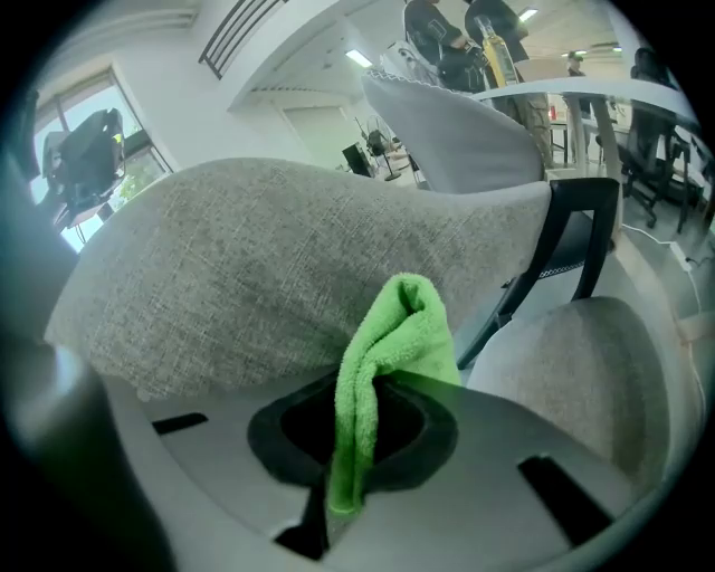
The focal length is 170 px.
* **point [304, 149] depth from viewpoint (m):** 2.806
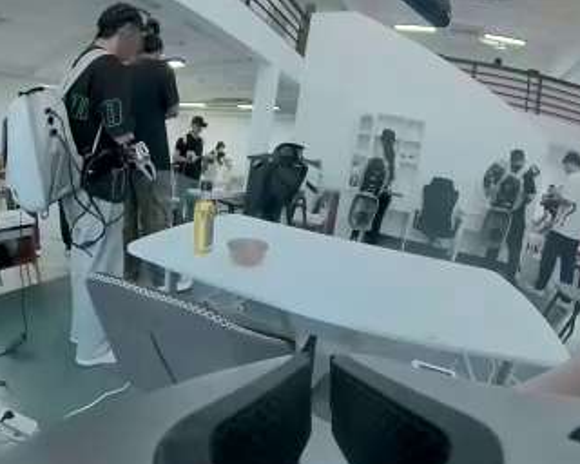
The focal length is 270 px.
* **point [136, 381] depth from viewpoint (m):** 0.589
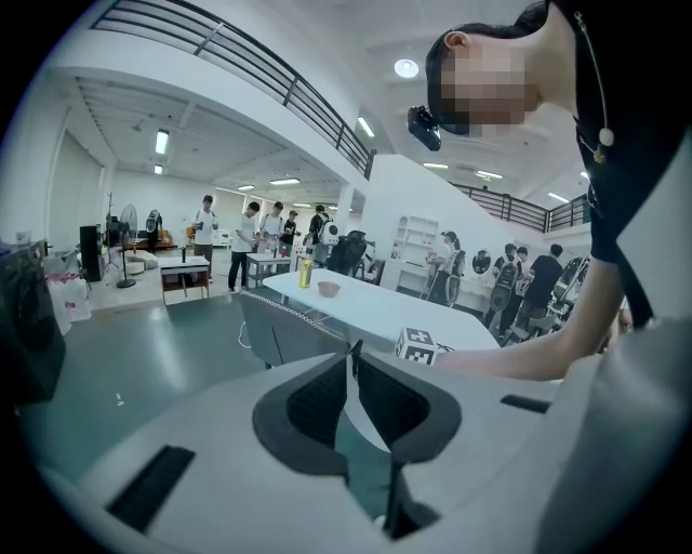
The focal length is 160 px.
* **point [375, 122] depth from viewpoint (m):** 3.876
